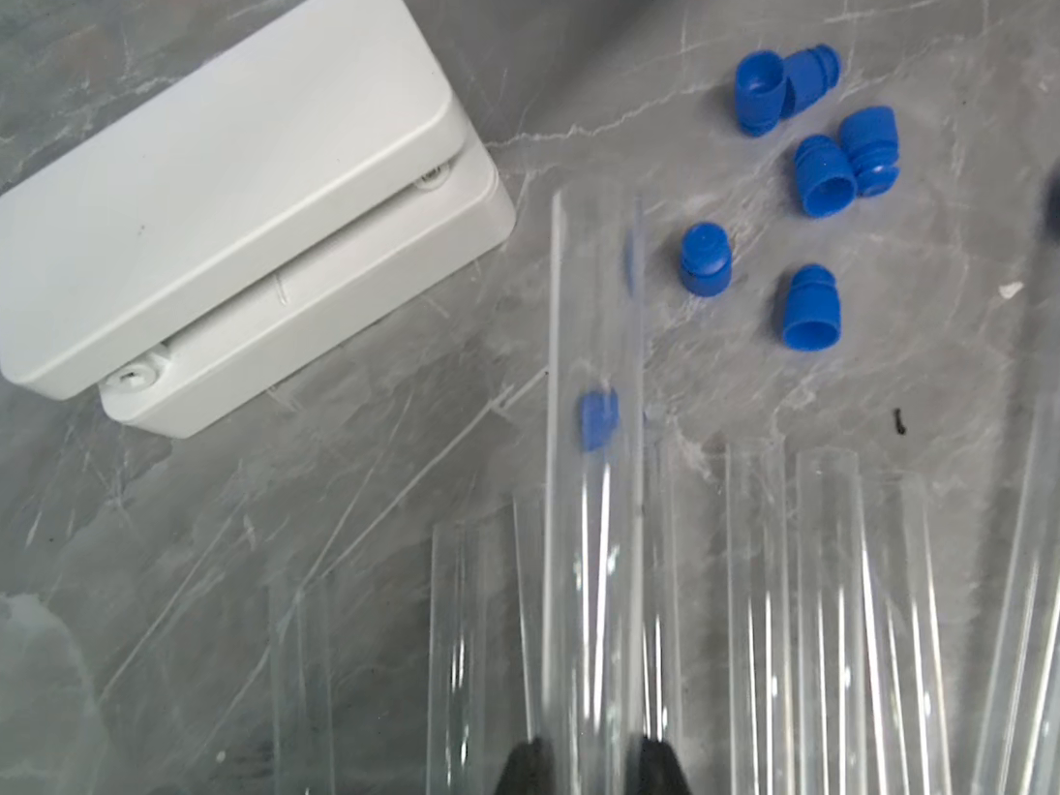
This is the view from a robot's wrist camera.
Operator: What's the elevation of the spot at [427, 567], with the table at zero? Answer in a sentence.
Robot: It's 0.0 centimetres up.
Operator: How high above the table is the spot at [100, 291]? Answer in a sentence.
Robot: Its height is 5.5 centimetres.
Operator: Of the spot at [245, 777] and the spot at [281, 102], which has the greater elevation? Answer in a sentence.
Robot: The spot at [281, 102] is higher.
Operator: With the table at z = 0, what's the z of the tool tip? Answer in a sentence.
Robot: I'd estimate 7.8 centimetres.
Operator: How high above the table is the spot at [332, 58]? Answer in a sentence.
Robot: Its height is 5.4 centimetres.
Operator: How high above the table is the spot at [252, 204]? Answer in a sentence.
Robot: Its height is 5.5 centimetres.
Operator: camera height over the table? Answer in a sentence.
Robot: It's 18.2 centimetres up.
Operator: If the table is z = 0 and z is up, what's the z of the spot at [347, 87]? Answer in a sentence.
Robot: It's 5.5 centimetres up.
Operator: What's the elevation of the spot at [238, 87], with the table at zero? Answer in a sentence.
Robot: Its height is 5.4 centimetres.
